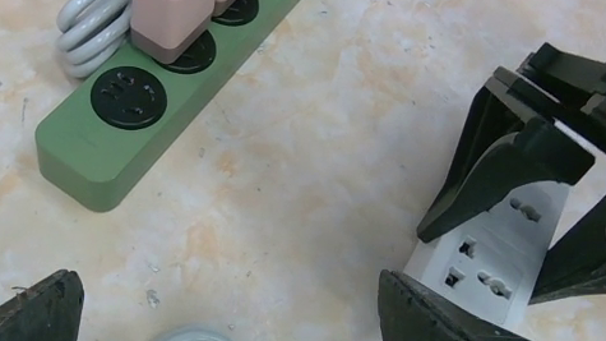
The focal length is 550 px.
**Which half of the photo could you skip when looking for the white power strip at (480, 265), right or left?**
left

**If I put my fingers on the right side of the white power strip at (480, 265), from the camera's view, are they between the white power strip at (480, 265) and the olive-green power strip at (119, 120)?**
no

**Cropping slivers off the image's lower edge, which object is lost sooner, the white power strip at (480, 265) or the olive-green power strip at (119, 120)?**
the white power strip

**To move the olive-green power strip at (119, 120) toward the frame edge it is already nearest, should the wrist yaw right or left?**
right

